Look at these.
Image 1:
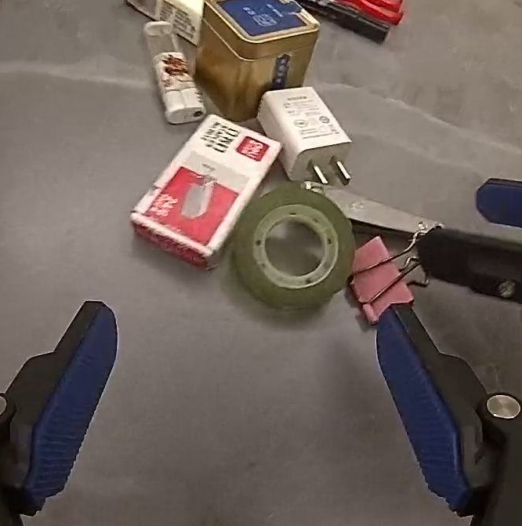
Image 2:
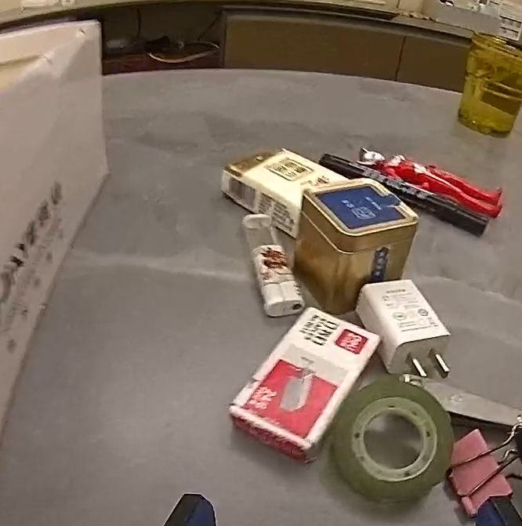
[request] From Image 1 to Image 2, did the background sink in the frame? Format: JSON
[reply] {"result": "yes"}
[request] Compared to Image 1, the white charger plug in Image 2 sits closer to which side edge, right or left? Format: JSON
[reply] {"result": "right"}
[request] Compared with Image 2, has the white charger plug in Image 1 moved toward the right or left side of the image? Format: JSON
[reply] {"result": "left"}
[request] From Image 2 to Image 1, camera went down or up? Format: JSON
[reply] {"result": "down"}
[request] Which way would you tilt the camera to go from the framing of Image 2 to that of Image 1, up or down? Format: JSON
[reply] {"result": "down"}
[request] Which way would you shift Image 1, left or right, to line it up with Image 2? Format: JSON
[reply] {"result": "right"}
